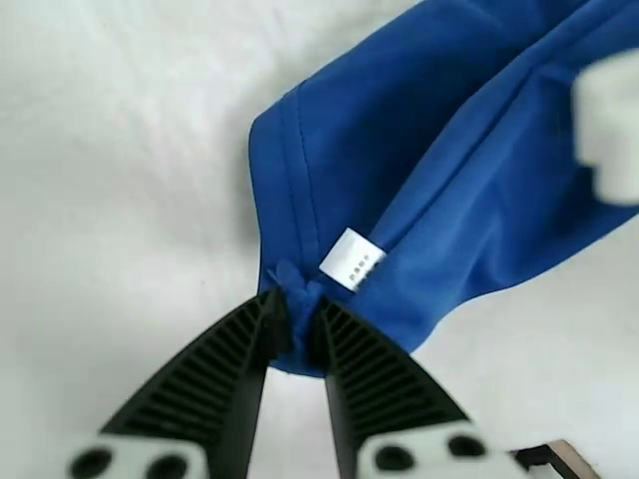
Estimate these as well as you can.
[request] Estimate depth: the point at (570, 406). Give it in centimetres. A rough figure will do.
[reply] 21
[request] i need the depth for the point at (504, 305)
Give it in centimetres. A rough figure will do.
[reply] 20
[request] the depth at the point at (141, 339), in centimetres? A rough figure will do.
[reply] 21
[request] what depth is the point at (597, 371) at
Give it in centimetres. A rough figure will do.
[reply] 20
[request] Where along the depth axis is the point at (566, 395), counting from the camera, in centimetres? A rough figure will do.
[reply] 21
[request] Looking at this photo, what's the depth of the point at (129, 393), in centimetres? A rough figure will do.
[reply] 22
